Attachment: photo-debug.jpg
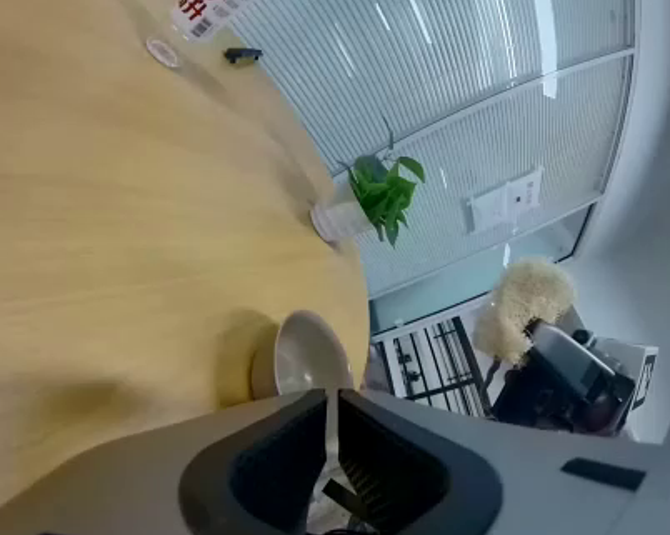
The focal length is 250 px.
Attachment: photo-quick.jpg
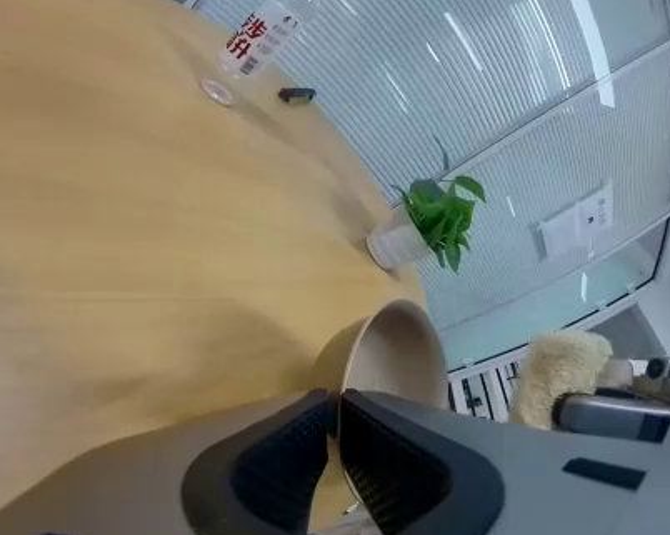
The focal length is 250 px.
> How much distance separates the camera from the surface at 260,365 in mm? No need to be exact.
about 181 mm
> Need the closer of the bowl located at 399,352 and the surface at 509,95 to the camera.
the bowl located at 399,352
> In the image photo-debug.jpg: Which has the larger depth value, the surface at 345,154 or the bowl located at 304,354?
the surface at 345,154
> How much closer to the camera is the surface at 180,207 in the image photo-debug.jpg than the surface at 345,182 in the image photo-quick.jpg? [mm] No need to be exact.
339 mm
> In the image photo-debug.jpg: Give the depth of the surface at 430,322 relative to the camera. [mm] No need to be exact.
about 2020 mm
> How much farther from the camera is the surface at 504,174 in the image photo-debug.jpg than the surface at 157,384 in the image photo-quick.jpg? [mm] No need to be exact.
930 mm
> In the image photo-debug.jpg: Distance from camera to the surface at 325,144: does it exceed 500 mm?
yep
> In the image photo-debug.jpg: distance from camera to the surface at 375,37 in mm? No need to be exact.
about 648 mm
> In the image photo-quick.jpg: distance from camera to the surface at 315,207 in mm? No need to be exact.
about 374 mm
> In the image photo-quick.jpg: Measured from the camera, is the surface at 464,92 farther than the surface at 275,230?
yep
